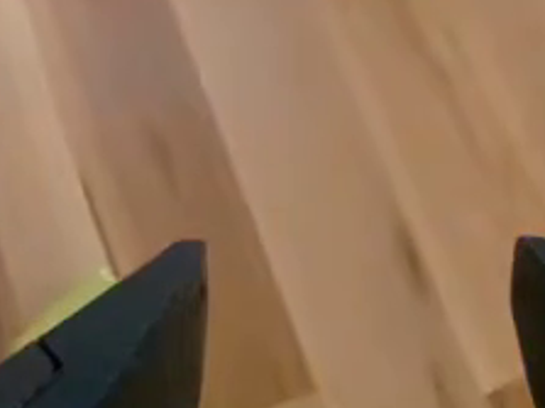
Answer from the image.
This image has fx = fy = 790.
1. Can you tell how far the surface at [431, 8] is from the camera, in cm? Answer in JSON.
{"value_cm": 25.9}
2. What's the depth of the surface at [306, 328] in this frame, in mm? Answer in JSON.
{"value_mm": 233}
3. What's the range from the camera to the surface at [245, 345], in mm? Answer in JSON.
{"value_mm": 231}
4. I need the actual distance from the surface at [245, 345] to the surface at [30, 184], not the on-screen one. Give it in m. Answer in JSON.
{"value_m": 0.079}
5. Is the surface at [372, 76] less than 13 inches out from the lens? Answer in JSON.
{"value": true}
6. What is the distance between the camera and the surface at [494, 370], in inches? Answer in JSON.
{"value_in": 9.2}
